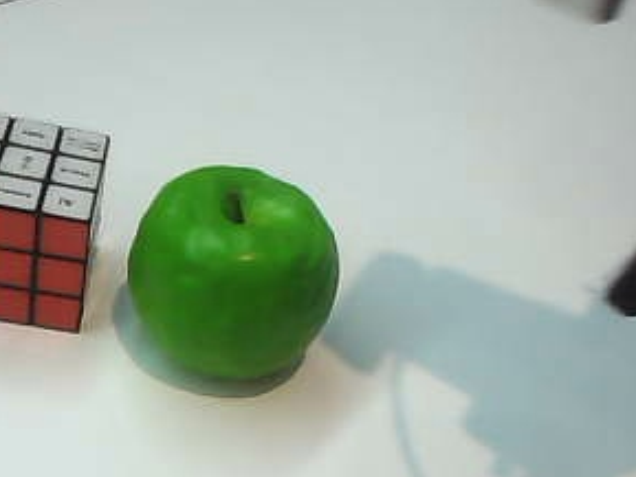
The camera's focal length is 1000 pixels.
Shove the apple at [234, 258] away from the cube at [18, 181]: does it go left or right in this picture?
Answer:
right
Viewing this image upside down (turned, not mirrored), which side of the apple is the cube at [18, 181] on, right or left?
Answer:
right
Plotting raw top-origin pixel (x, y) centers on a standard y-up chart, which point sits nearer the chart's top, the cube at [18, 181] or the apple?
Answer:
the apple
